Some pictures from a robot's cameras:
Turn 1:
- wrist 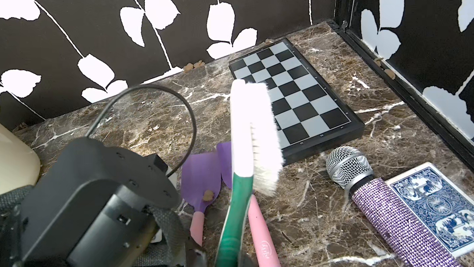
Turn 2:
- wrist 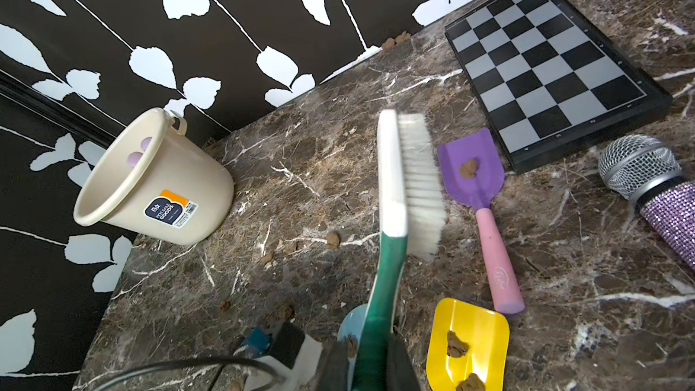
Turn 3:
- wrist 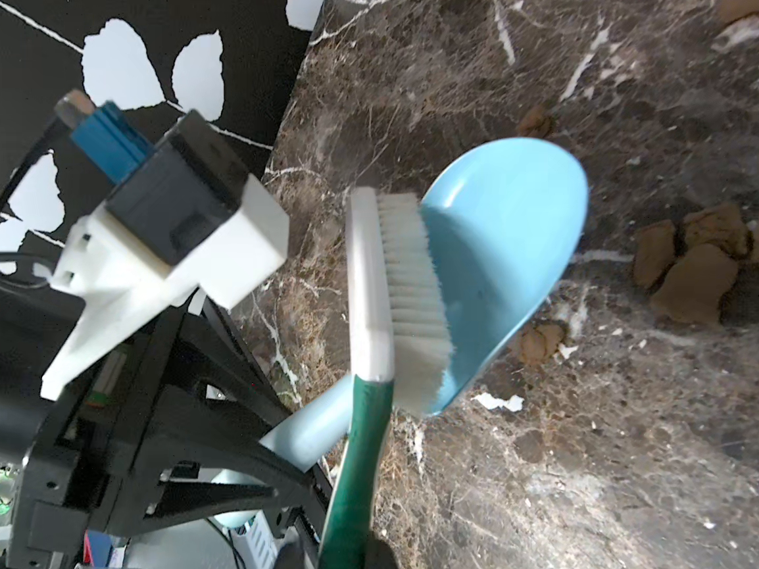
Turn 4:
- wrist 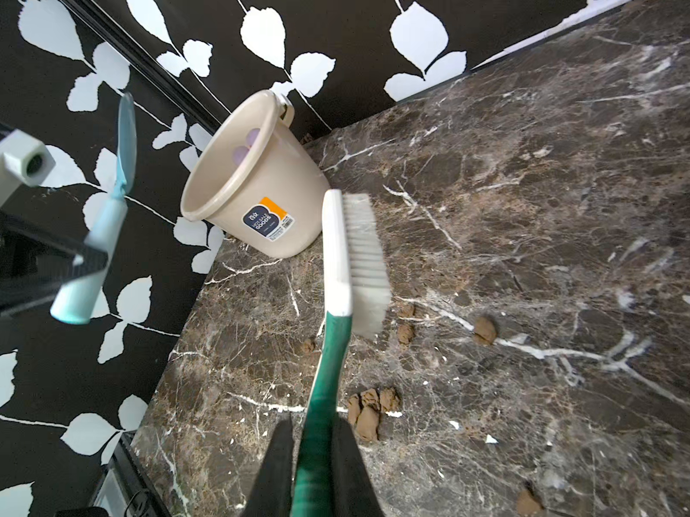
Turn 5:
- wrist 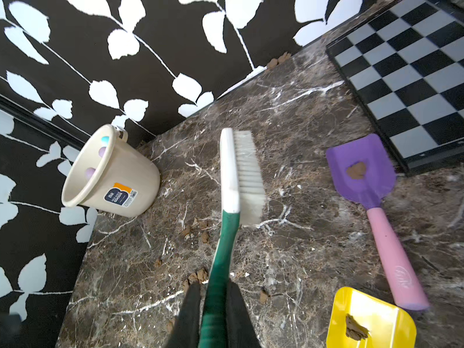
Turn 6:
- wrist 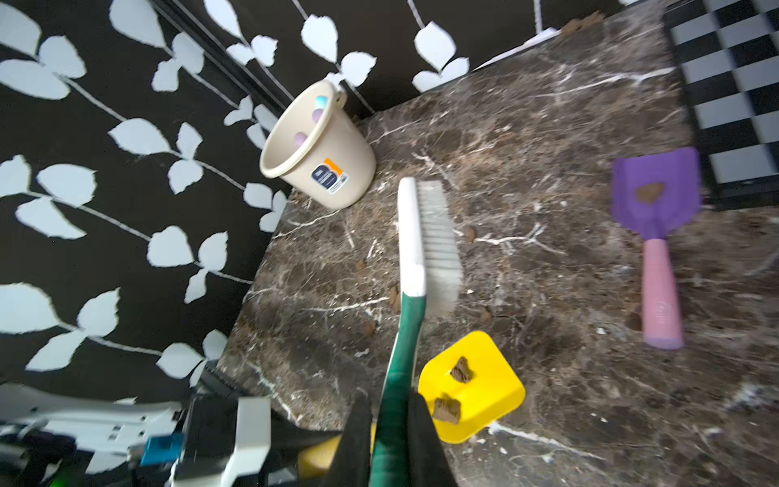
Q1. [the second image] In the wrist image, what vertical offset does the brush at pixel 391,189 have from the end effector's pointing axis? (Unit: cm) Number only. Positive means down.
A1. -2.9

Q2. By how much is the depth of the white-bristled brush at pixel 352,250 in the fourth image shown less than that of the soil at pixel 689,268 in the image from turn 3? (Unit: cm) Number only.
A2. 4.9

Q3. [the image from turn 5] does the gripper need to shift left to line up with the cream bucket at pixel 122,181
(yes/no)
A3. Yes

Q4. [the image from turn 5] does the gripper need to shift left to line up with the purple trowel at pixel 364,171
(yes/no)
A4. No

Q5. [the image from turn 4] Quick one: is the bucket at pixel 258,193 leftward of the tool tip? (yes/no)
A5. Yes

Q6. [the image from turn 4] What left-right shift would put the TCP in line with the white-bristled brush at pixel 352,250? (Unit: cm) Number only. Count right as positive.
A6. +1.9

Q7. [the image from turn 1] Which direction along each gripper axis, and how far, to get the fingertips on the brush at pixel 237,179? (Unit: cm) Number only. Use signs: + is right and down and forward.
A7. [+0.8, -1.8, +3.0]

